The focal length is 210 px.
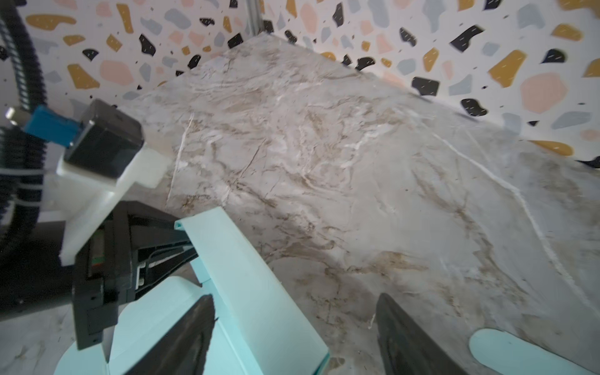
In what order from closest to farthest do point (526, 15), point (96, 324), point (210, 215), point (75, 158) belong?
point (75, 158) < point (96, 324) < point (210, 215) < point (526, 15)

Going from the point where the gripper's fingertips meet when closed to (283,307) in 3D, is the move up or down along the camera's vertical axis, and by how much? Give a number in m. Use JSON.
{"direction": "down", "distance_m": 0.029}

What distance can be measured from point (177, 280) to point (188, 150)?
0.22 m

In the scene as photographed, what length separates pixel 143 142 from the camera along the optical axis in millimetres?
128

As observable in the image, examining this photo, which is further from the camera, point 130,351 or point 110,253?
point 130,351

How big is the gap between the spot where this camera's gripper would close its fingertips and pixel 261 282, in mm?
70

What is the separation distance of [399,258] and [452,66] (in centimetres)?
37.5

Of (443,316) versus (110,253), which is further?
(443,316)

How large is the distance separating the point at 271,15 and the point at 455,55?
495 mm

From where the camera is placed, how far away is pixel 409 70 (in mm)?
463

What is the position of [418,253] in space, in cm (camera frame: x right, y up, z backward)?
(15.9, -8.3, -27.0)

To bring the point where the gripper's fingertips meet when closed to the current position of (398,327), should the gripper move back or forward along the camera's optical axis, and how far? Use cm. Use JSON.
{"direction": "back", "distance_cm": 2.0}

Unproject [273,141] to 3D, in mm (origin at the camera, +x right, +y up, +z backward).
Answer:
(-39, 74, -389)

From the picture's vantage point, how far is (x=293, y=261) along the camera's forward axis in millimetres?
272

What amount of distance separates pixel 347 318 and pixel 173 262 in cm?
19.1

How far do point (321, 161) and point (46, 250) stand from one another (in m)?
0.31

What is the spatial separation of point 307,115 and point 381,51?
23.6 cm

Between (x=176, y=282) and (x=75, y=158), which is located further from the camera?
(x=176, y=282)

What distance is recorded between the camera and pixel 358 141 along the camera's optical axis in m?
0.38

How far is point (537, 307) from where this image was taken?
0.767 feet

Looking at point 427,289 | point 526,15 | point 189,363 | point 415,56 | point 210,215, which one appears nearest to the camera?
point 189,363

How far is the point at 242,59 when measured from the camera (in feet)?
1.82

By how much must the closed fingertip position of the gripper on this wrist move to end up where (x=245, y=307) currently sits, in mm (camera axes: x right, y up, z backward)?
(-32, -27, -49)

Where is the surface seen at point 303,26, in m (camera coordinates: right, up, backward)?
(0.023, 0.404, -0.575)

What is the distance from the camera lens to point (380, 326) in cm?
9.0

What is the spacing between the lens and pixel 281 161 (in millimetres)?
364

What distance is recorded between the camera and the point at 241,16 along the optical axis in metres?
0.63
